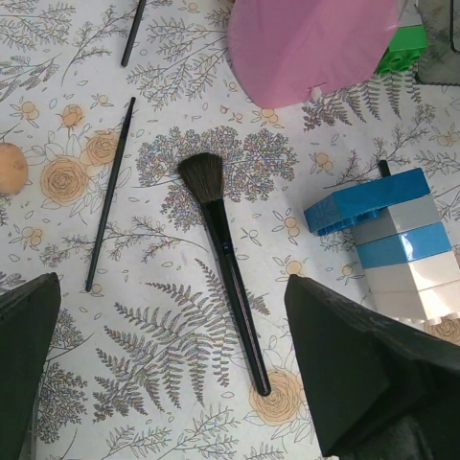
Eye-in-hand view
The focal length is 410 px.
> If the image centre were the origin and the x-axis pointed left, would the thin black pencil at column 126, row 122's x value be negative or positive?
Positive.
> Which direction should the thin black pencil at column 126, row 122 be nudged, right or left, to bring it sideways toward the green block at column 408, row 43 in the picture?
Right.
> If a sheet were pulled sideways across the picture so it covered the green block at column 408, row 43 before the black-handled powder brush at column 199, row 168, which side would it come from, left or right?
Right.
